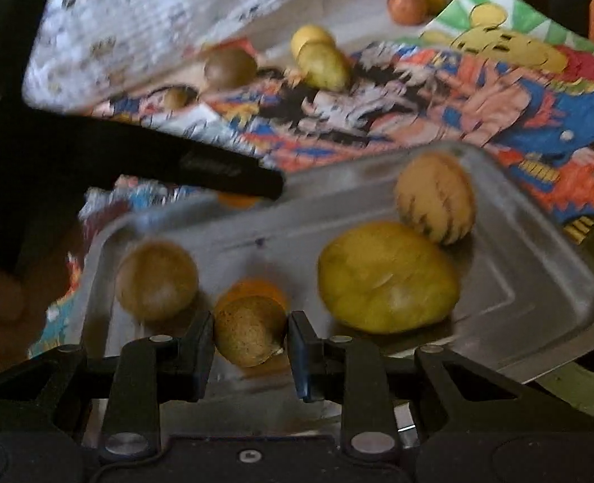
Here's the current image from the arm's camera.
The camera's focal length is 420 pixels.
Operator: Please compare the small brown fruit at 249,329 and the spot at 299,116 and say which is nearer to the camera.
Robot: The small brown fruit at 249,329.
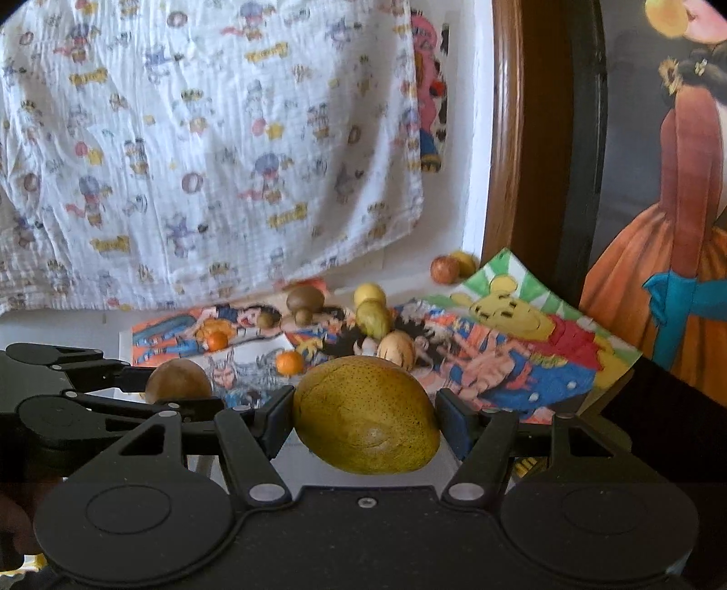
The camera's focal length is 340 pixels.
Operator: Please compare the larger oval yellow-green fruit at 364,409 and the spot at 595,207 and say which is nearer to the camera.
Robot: The larger oval yellow-green fruit at 364,409.
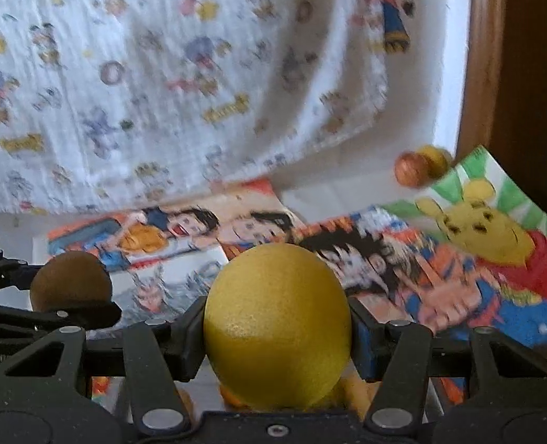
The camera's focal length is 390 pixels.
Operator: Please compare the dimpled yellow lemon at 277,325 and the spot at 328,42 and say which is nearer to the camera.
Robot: The dimpled yellow lemon at 277,325.
